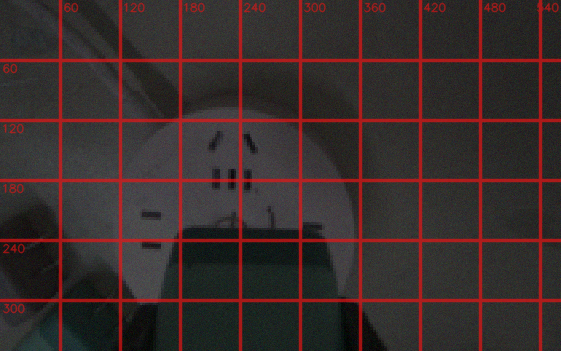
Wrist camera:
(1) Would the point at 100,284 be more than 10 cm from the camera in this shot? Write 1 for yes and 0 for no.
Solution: 1
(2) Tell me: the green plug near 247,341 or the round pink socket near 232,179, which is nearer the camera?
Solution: green plug
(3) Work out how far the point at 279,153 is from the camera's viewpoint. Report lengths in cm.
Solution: 15.8
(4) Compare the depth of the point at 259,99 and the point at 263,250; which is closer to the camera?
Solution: point at 263,250
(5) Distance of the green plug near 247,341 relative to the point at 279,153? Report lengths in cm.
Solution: 8.3
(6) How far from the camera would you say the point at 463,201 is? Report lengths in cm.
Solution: 19.5
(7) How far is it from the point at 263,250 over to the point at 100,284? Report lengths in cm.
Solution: 14.3
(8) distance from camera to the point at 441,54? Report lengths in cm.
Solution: 17.5
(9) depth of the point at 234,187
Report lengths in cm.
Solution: 16.3
